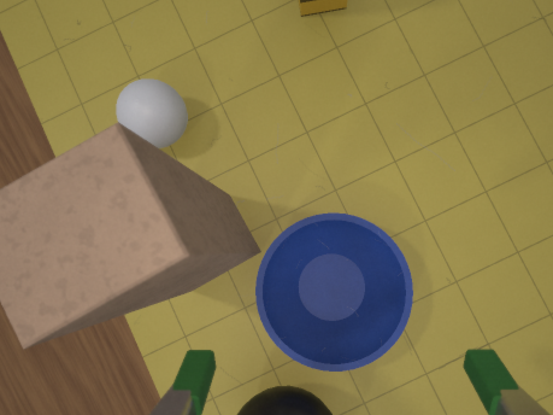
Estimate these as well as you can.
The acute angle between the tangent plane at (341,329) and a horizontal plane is 43 deg.
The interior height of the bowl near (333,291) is 2 cm.
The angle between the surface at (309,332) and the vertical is 45 deg.
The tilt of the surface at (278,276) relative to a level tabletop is 48 deg.
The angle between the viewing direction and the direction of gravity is 9 deg.
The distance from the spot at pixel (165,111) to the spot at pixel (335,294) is 13 cm.
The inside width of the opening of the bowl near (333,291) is 7 cm.
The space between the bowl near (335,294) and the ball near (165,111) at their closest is 8 cm.
